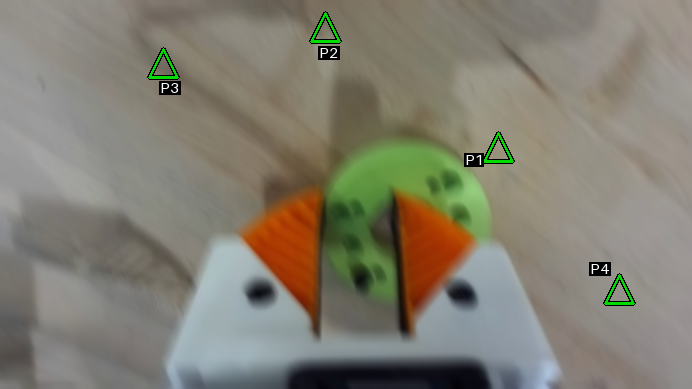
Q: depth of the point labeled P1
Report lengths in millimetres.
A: ~213 mm.
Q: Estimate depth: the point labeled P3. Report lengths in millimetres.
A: ~192 mm.
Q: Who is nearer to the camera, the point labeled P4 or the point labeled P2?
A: The point labeled P2.
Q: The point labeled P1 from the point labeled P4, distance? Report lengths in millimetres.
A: ~129 mm.
